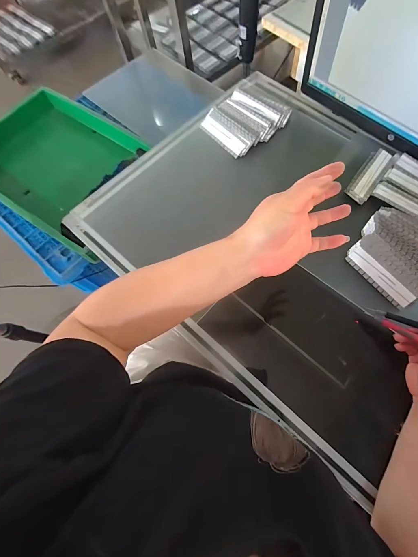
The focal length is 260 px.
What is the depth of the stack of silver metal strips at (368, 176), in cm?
51.9
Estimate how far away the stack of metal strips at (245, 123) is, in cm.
58.7
